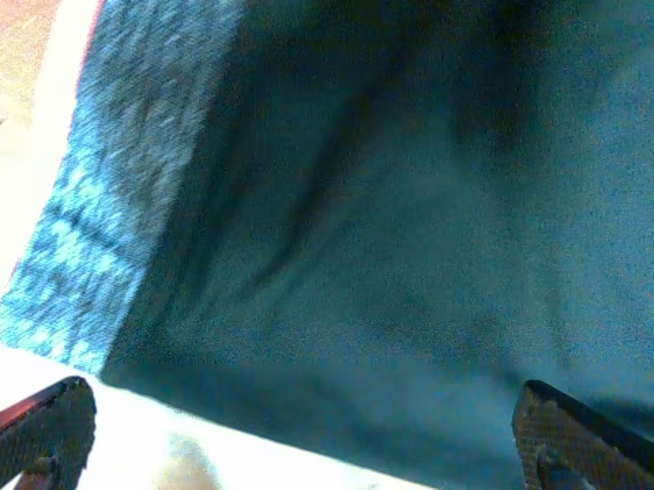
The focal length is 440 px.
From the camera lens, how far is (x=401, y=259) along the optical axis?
161 mm

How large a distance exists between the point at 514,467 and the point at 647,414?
6.1cm

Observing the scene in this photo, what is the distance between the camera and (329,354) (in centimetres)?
16.9

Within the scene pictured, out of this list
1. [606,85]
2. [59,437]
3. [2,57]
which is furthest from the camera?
[606,85]

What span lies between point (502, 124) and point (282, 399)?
12.8 centimetres

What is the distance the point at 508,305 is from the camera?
6.80 inches

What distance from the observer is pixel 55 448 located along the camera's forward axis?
0.267 feet

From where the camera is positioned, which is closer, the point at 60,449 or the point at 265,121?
the point at 60,449

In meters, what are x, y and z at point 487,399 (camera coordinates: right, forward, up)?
(0.065, 0.185, -0.063)

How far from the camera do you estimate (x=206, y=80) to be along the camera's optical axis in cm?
13.5

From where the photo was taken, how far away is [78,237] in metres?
0.143

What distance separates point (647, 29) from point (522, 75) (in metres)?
0.043

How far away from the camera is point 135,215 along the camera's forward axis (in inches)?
5.68

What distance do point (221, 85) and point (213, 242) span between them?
0.170 feet

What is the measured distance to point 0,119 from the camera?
0.130m

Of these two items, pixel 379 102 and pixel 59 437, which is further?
pixel 379 102

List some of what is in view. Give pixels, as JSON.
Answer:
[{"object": "grey band", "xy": [83, 245]}]

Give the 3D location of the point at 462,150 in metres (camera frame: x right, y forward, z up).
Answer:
(0.046, 0.153, 0.032)
